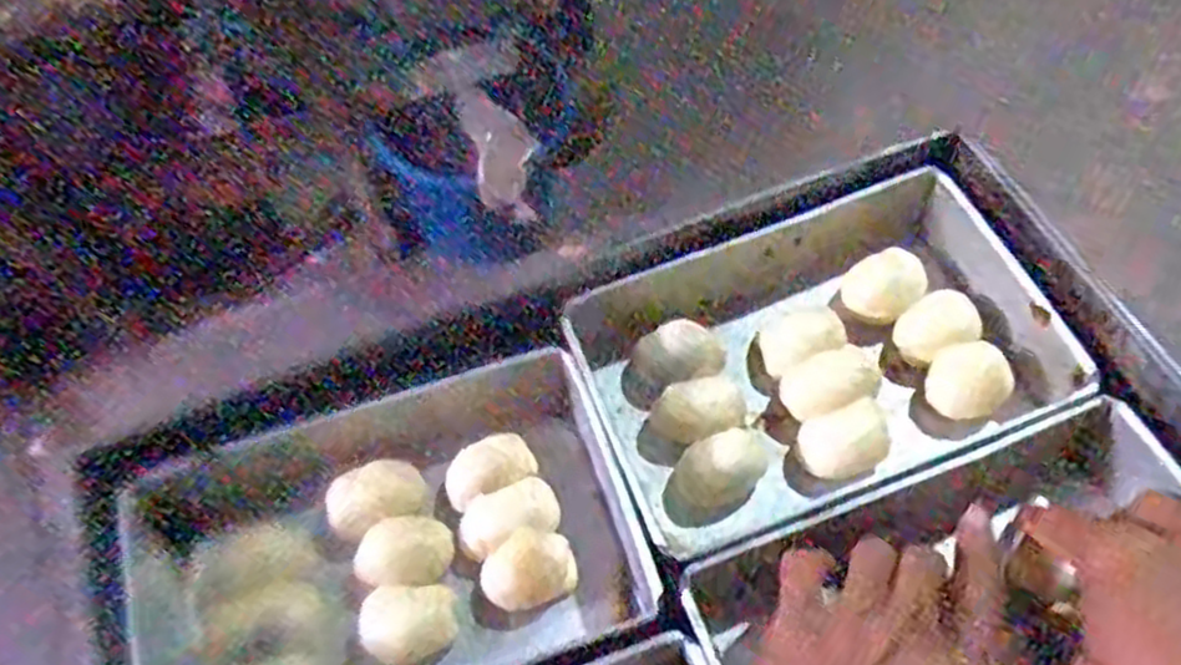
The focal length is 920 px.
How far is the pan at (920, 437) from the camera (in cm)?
45.1
